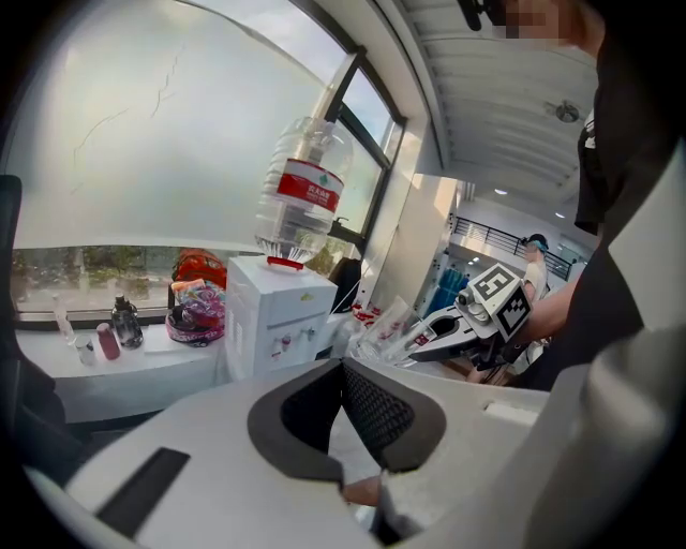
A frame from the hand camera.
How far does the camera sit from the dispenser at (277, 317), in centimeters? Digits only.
41.6

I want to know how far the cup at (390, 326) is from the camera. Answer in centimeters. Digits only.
22.1

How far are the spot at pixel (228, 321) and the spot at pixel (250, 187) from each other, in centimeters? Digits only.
71.6

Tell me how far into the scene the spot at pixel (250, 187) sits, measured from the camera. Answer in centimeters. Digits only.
76.8

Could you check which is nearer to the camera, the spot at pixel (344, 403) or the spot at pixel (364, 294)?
spot at pixel (344, 403)

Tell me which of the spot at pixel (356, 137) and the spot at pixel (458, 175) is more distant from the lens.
spot at pixel (458, 175)

